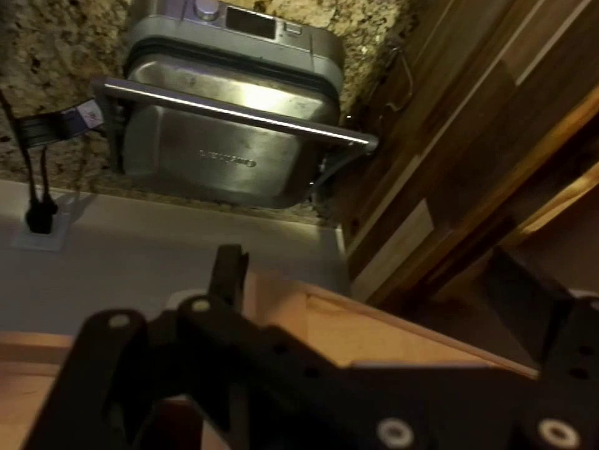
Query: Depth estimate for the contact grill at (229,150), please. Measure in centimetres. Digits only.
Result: 59.0
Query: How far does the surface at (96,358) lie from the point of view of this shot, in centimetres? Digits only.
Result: 9.3
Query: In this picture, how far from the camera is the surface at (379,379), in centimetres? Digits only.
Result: 9.2
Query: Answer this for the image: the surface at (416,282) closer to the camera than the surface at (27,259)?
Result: Yes
